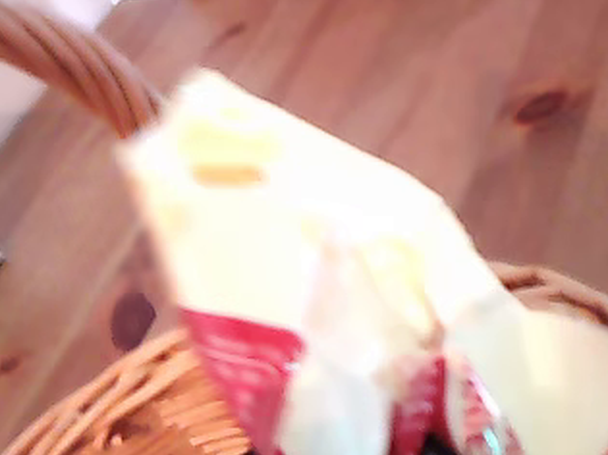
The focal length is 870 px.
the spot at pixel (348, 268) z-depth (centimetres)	12.4
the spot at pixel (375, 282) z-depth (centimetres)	12.5
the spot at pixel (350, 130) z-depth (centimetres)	47.3
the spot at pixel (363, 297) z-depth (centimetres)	12.3
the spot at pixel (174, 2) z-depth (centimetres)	67.0
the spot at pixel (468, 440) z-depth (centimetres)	11.9
